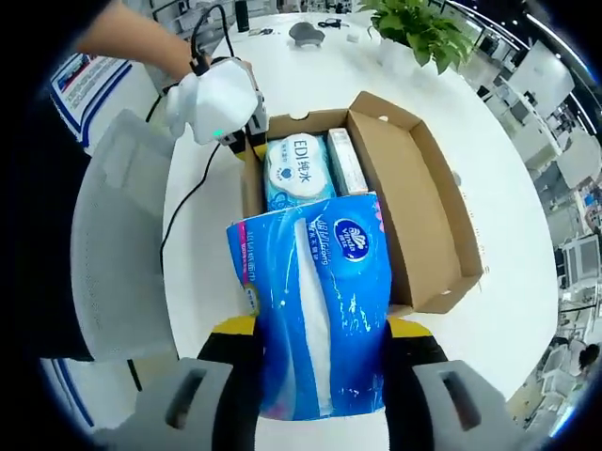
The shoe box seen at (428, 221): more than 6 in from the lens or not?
yep
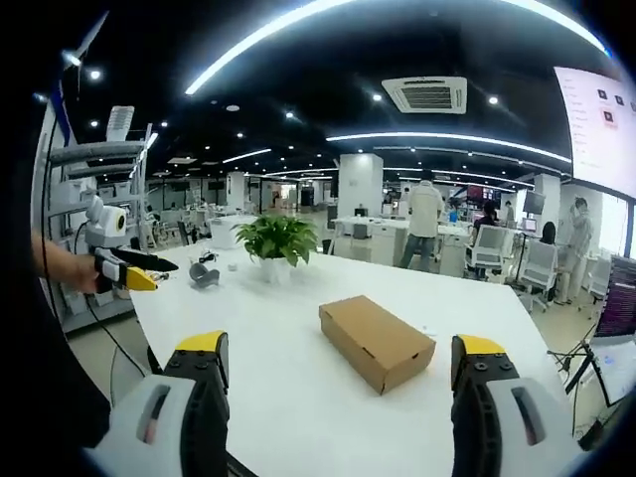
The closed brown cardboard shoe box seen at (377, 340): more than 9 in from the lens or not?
yep
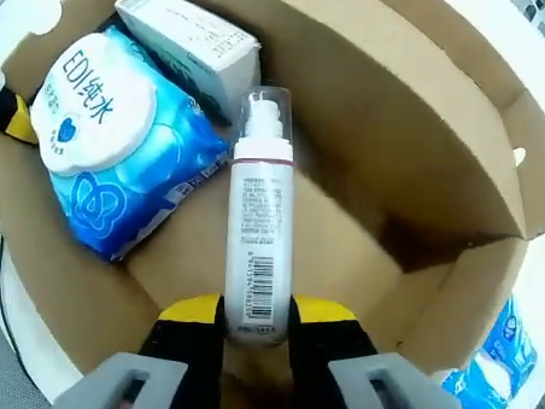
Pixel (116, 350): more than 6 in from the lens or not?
nope
